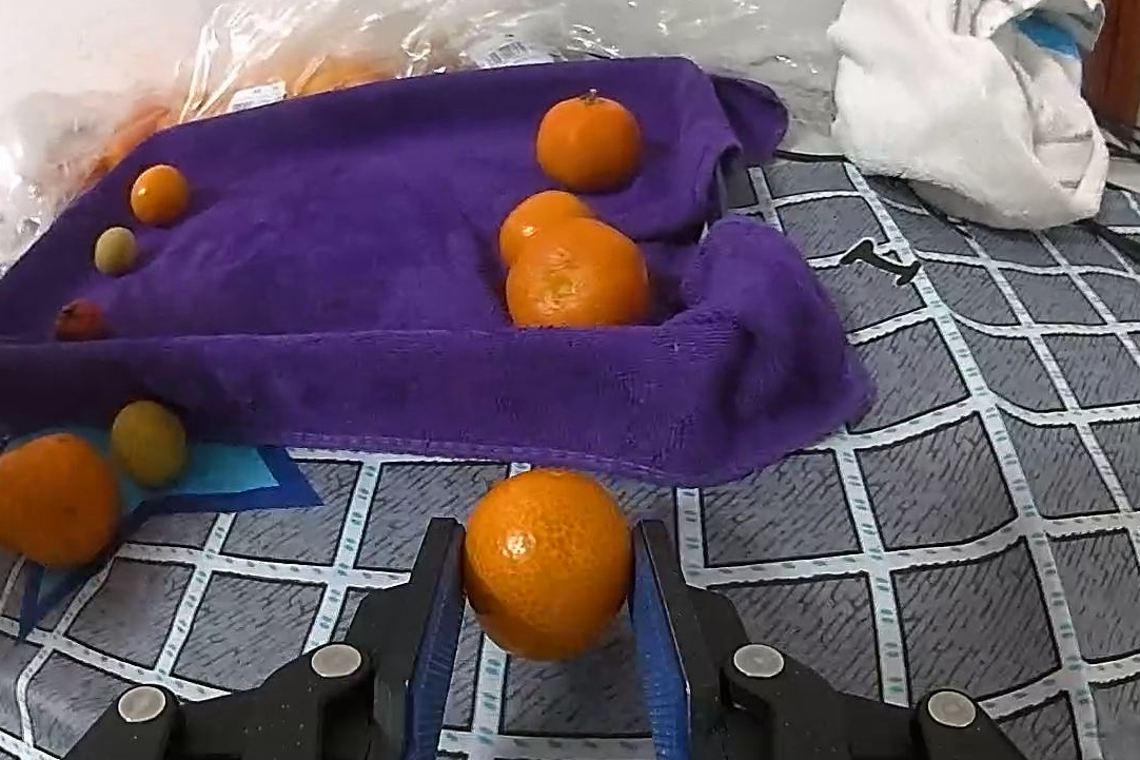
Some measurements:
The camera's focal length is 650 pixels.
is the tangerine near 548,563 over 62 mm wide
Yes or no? no
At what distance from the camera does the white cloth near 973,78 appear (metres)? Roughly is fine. roughly 0.19 m
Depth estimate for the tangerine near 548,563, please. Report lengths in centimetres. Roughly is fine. roughly 10 cm
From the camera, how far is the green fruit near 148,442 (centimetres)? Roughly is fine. roughly 17 cm
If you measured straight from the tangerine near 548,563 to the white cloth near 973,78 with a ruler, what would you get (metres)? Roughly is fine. roughly 0.23 m
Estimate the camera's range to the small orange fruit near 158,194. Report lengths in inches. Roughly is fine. roughly 12 in
